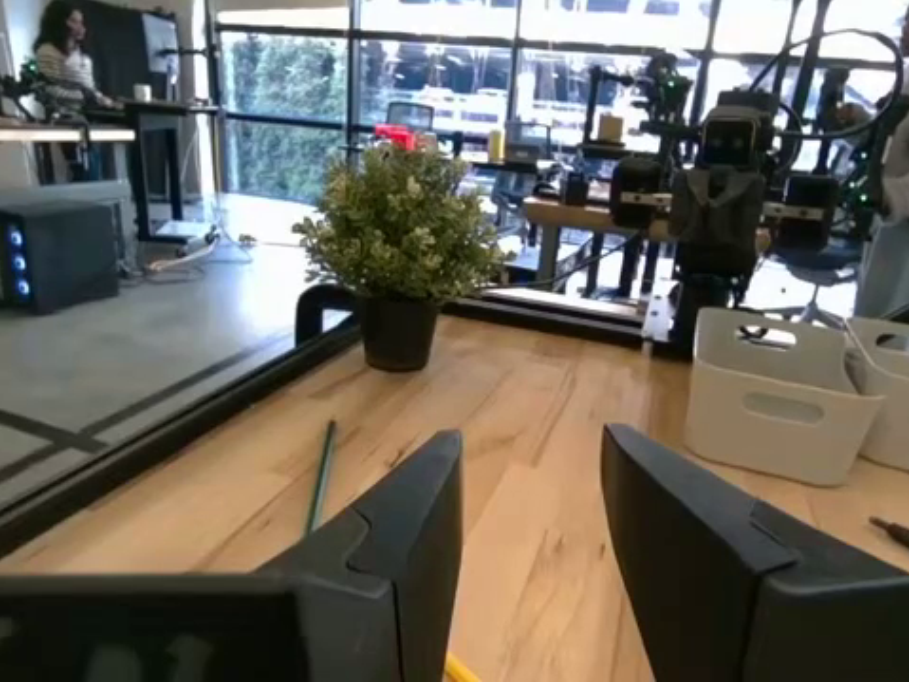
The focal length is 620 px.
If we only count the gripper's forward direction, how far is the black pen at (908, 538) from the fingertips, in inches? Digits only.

10.0

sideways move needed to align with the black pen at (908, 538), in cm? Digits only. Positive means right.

28.9

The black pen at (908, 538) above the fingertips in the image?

no

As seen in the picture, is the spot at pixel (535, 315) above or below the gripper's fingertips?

above

